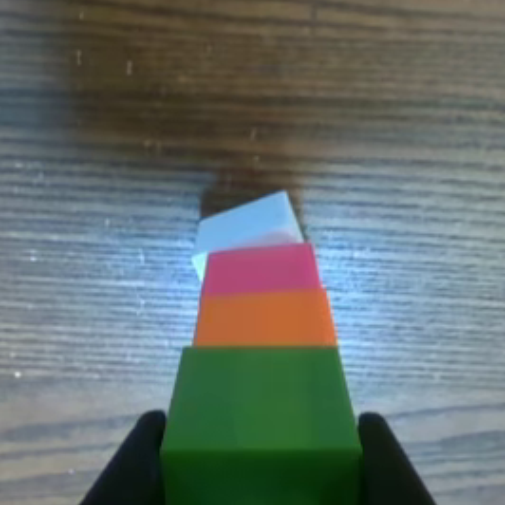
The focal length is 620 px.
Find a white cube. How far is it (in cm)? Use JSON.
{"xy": [247, 223], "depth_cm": 16.5}
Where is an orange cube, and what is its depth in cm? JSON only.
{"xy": [262, 316], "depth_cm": 11.6}
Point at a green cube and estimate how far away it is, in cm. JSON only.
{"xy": [259, 401], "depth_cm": 9.1}
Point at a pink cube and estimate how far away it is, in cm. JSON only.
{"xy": [259, 268], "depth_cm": 13.6}
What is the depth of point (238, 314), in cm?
11.6
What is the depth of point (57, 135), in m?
0.165
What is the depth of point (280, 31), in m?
0.155
